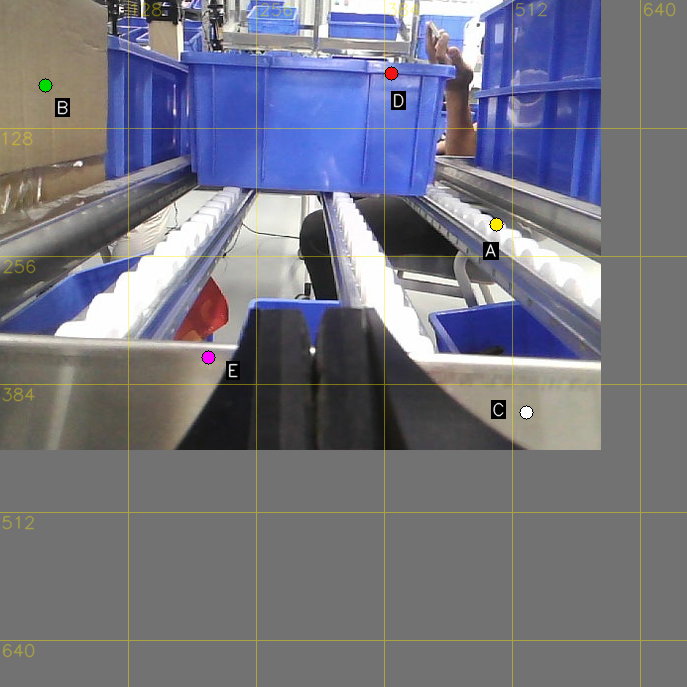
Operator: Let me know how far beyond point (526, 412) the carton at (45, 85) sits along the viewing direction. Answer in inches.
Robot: 9.8 inches.
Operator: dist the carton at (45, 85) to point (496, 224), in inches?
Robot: Somewhere around 18.2 inches.
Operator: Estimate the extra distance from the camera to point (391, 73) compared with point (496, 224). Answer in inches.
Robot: Depth difference is 3.5 inches.
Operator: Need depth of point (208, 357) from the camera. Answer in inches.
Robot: 7.2 inches or so.
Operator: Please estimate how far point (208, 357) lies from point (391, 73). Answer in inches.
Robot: Around 20.6 inches, point to point.
